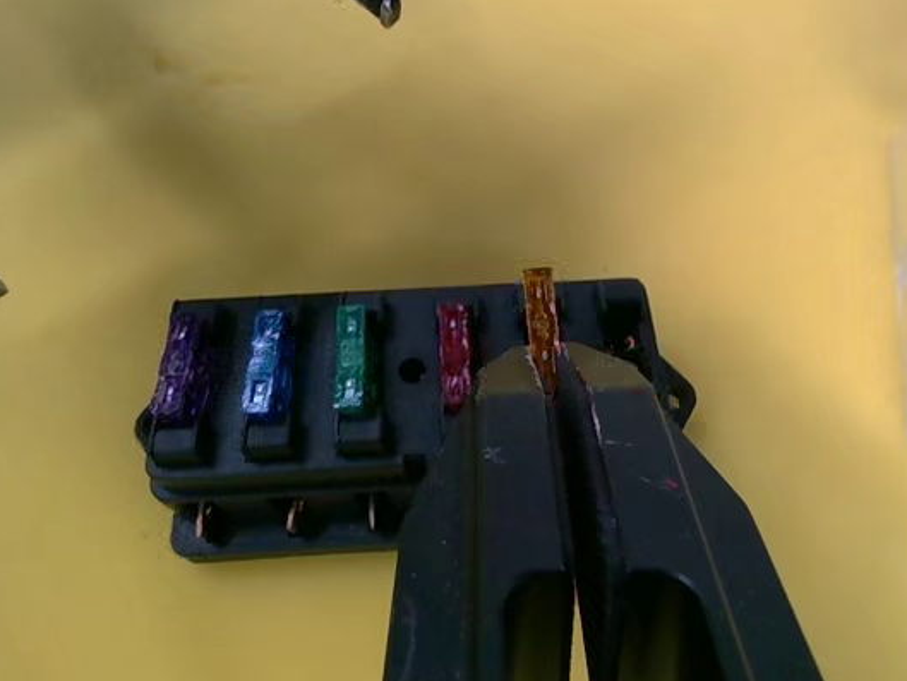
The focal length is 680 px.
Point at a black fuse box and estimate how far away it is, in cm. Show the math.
Location: (318, 482)
Opposite edges: (326, 293), (339, 550)
Apparent span = sqrt((339 - 326)^2 + (550 - 293)^2) = 257 px
Actual span ≈ 4.7 cm
Depth = focal length * actual span / apparent span = 680 * 4.7 / 257 = 12.4 cm
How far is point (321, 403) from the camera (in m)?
0.12
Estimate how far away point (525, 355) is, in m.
0.10
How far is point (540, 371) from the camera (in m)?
0.10
